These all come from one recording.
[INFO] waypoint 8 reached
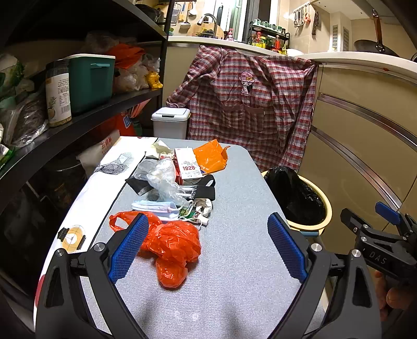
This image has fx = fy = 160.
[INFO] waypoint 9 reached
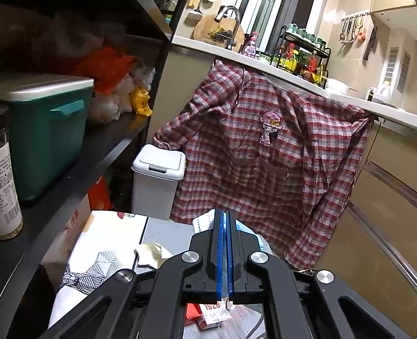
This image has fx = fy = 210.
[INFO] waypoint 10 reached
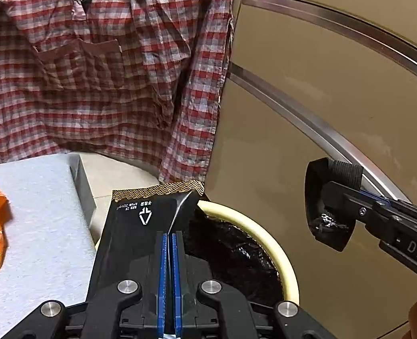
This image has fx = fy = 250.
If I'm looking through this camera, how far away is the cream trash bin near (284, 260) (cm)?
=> around 33.4 cm
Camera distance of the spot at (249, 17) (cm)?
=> around 42.5 cm
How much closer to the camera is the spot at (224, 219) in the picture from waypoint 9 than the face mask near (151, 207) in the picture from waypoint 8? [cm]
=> 14.7 cm
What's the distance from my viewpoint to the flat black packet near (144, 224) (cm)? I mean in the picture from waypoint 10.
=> around 13.4 cm
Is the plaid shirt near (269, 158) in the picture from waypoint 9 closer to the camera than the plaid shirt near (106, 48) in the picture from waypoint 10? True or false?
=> false
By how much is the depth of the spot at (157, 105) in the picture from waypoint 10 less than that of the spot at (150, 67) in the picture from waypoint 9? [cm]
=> 16.8 cm
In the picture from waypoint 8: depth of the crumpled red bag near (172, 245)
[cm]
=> around 16.9 cm
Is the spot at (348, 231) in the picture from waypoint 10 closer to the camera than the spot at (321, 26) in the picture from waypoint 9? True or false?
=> true
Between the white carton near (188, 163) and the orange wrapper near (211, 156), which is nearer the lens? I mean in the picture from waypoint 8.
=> the white carton
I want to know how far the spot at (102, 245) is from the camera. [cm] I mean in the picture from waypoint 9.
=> around 39.7 cm
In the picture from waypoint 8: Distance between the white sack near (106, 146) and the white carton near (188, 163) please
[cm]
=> around 32.9 cm
